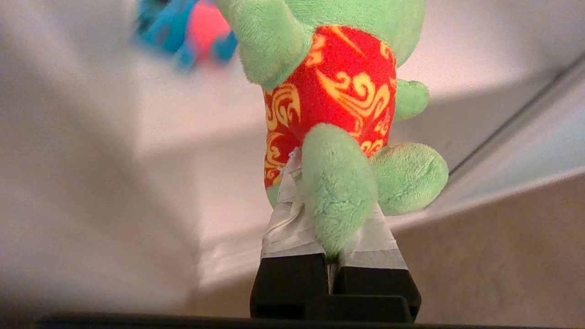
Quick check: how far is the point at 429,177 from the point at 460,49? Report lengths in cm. 56.6 centimeters.
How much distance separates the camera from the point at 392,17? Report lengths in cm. 12.4 centimeters.
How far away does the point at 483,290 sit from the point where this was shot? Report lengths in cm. 84.3 centimeters.
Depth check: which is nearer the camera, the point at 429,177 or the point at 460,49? The point at 429,177.
